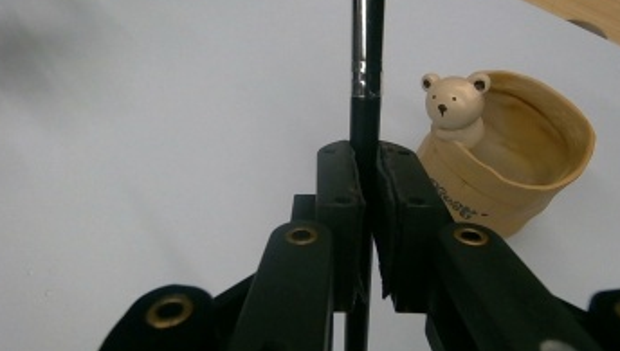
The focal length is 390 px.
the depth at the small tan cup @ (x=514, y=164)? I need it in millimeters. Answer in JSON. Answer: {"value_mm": 252}
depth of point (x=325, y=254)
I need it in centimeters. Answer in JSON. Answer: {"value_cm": 6.6}
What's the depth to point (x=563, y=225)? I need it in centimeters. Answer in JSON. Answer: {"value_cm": 24.6}
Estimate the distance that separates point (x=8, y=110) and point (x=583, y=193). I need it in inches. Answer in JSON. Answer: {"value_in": 17.8}
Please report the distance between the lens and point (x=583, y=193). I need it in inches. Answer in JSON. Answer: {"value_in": 10.0}
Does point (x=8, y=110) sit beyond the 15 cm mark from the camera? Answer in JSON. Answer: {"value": true}
